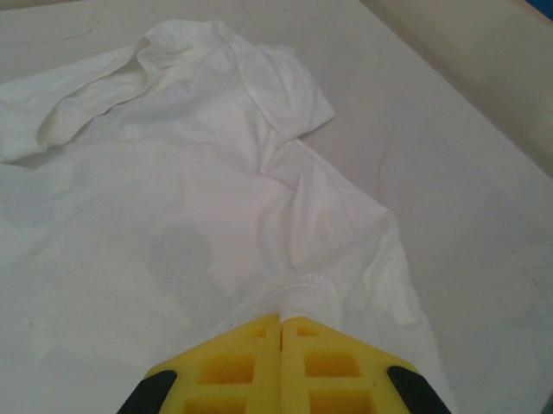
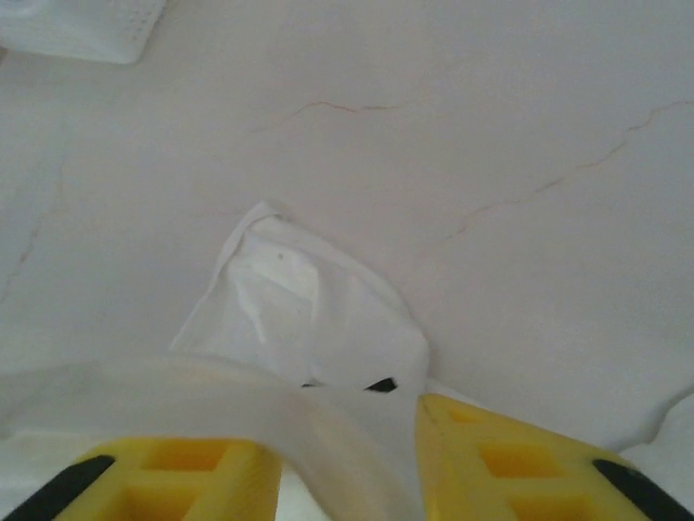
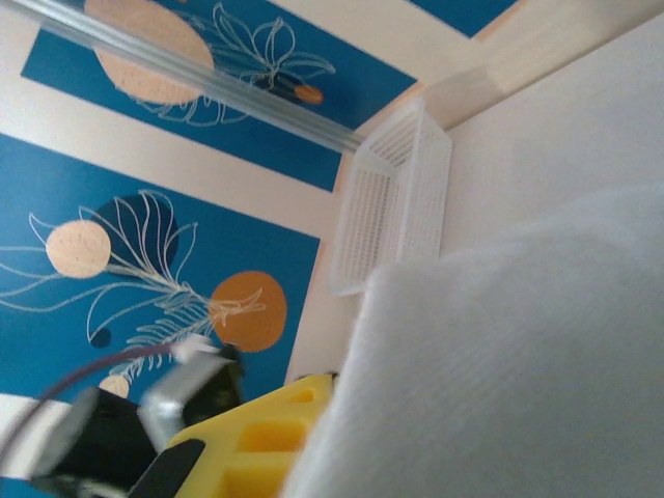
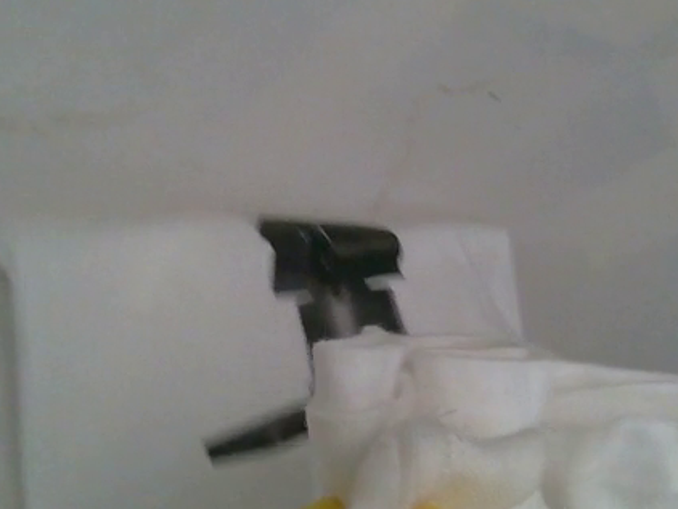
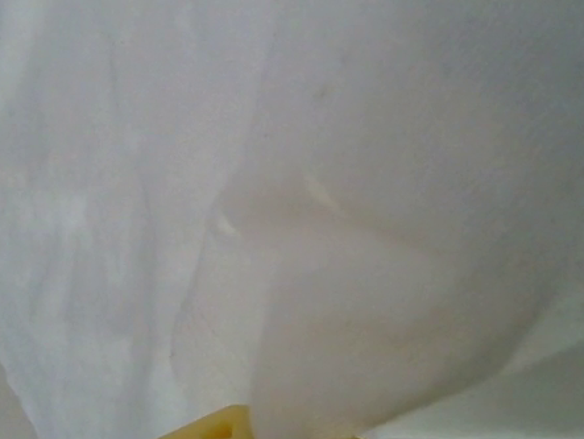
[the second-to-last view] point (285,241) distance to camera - 10.4 in
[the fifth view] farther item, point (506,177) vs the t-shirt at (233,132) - The t-shirt at (233,132)
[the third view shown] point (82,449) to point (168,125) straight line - 27.0 in
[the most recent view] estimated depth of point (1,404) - 13.8 in
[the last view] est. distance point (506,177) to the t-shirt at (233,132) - 2.4 in
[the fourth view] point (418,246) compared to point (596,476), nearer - Point (596,476)
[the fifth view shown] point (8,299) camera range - 10.3 in
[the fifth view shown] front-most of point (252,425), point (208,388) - Point (252,425)
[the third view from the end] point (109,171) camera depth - 29.4 in
